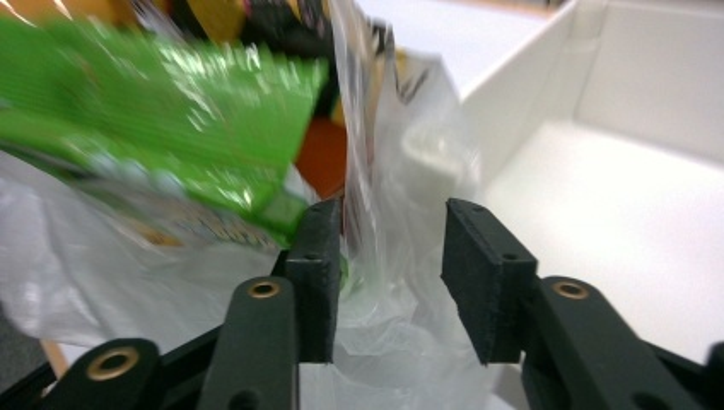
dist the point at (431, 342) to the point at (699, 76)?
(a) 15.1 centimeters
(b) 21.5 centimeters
b

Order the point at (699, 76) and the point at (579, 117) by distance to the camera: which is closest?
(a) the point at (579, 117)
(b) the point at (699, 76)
b

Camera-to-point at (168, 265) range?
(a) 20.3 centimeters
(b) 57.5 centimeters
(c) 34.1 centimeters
a

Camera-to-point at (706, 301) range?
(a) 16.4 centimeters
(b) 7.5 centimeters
a

